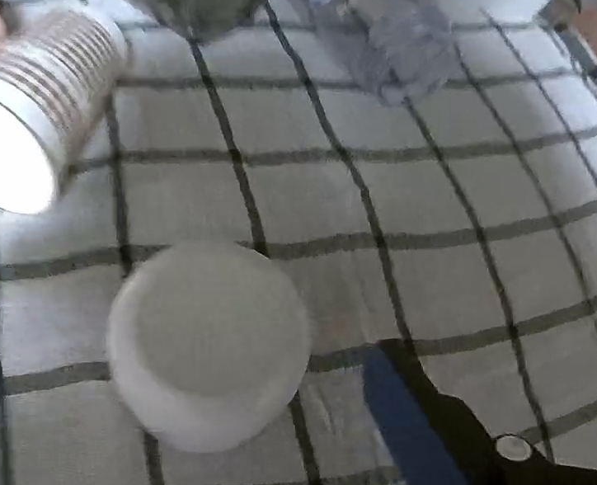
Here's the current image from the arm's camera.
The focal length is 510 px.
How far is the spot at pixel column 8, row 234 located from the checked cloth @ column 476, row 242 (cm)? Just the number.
22.8
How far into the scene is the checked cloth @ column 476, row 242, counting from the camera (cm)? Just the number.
25.2
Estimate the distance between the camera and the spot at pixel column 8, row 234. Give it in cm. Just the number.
20.2
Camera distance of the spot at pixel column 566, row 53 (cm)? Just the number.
35.6
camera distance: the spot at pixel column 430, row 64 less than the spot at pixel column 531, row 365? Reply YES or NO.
NO
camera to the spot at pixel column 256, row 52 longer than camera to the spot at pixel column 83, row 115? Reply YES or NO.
YES
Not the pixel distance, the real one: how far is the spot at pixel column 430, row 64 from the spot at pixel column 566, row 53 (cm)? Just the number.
18.4
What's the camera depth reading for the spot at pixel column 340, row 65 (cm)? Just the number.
29.4
